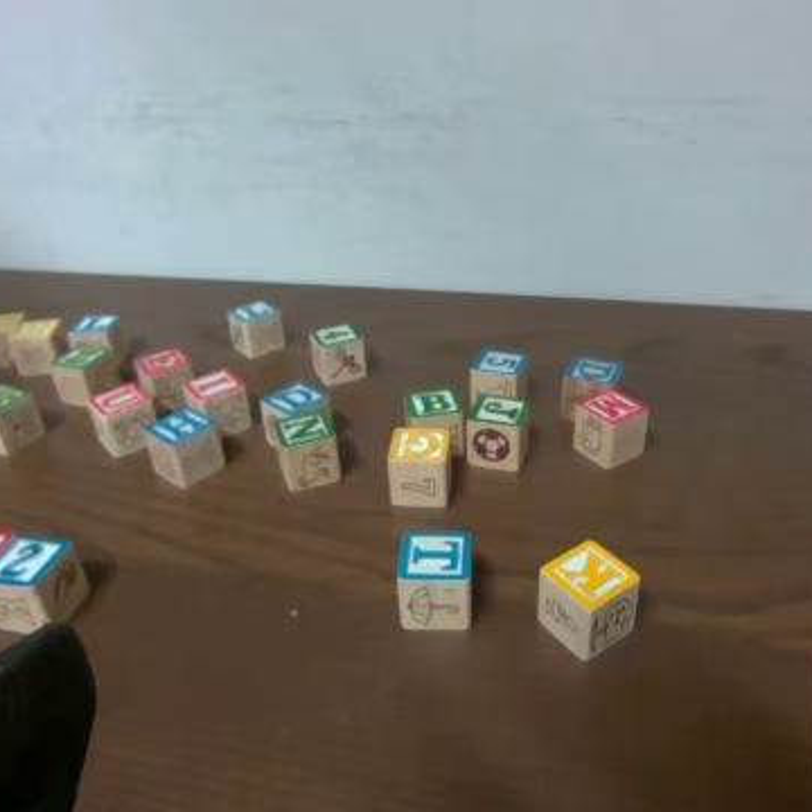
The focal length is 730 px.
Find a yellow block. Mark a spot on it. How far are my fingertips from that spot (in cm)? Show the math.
Where the fingertips would meet: at (435, 671), depth ~ 9.5 cm
Yellow block: at (587, 571), depth ~ 29.9 cm
Ahead = object depth - fingertip depth = 29.9 - 9.5 = 20.4 cm
Right of the fingertips ~ 6.2 cm
Down from the fingertips ~ 3.4 cm
Straight-line distance = sqrt(ahead**2 + right**2 + down**2) = sqrt(20.4**2 + 6.2**2 + 3.4**2) = 21.6 cm
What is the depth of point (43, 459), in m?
0.44
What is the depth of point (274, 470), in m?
0.42
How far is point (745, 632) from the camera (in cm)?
30.7
